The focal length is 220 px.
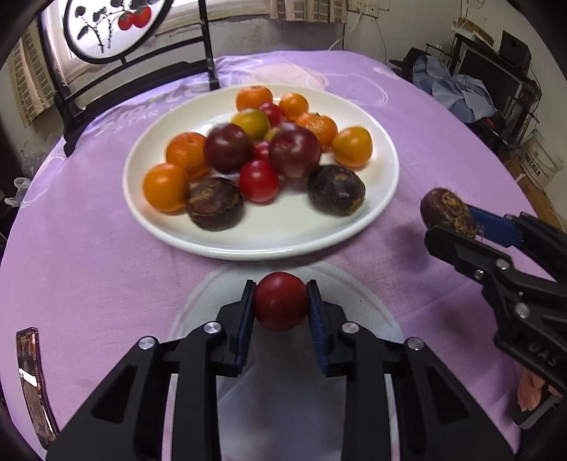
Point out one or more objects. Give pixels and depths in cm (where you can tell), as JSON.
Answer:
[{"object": "red tomato", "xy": [281, 305], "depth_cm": 10.0}, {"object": "white oval plate", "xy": [383, 184], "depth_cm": 15.5}, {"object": "phone", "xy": [30, 369]}]

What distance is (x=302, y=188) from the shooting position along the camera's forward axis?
175 mm

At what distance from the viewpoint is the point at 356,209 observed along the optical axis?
14.6 cm

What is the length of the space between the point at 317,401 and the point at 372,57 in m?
1.405

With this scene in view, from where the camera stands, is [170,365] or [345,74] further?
[345,74]

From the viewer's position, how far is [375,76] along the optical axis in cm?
33.9

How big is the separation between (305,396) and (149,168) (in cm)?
22.8

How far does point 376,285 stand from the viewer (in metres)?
0.139

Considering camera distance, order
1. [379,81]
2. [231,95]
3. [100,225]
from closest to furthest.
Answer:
[100,225]
[231,95]
[379,81]

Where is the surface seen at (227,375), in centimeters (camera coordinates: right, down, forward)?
(-1.9, 5.1, 6.5)

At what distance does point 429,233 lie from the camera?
98 millimetres

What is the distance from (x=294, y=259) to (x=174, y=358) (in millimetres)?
102

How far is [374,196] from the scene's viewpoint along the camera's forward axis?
0.498 ft

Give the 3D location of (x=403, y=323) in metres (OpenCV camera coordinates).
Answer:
(0.084, 0.061, 0.123)

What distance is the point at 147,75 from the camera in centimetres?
28.7

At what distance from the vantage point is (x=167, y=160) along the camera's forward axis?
0.156m

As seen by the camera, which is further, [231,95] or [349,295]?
[231,95]

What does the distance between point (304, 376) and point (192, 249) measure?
99 mm
